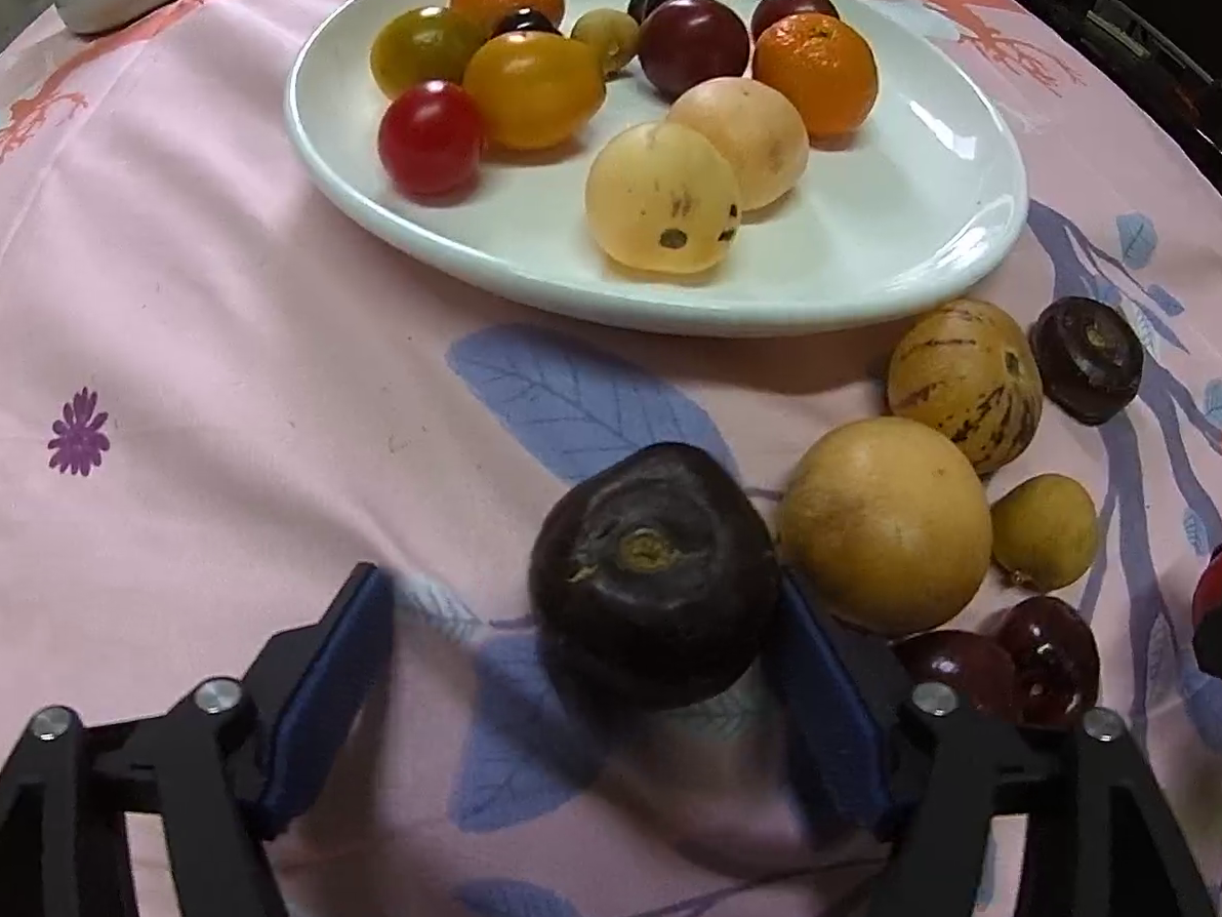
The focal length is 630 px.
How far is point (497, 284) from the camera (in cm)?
12.7
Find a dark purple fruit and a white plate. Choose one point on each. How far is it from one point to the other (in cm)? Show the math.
Dark purple fruit: pixel (654, 574), depth ≈ 10.2 cm
White plate: pixel (902, 238), depth ≈ 17.3 cm
Difference in the image plane ≈ 12.0 cm
Depth difference = 17.3 - 10.2 = 7.1 cm
Total distance = √(difference in the image plane² + depth difference²) = √(12.0² + 7.1²) = 13.9 cm
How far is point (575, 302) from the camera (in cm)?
12.4
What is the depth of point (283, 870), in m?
0.09
